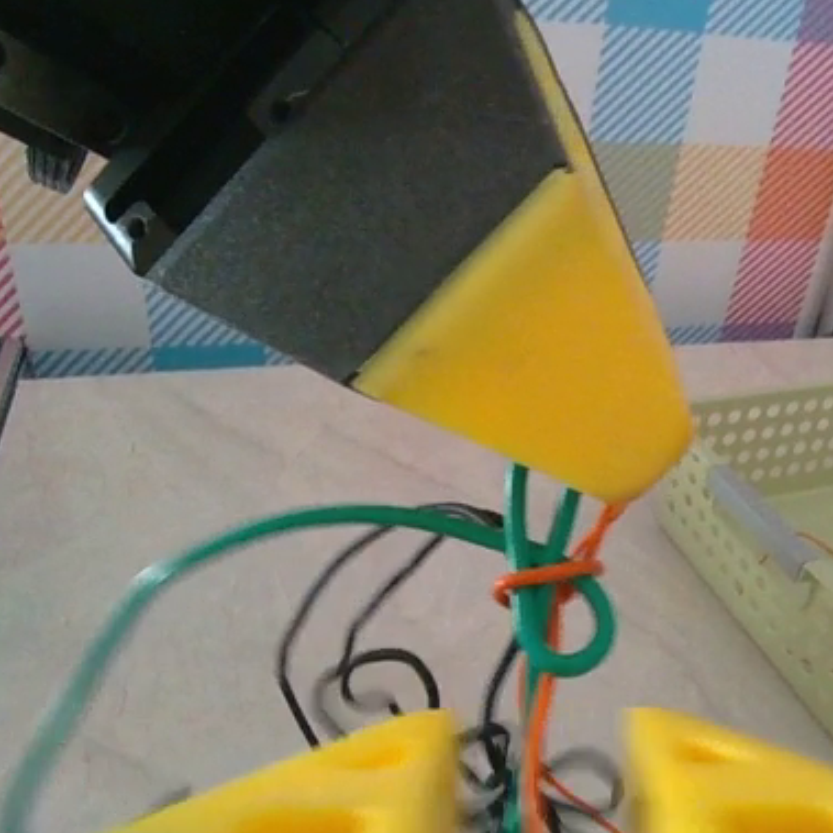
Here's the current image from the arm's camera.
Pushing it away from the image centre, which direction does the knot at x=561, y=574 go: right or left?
right

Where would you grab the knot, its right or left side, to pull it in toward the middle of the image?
left

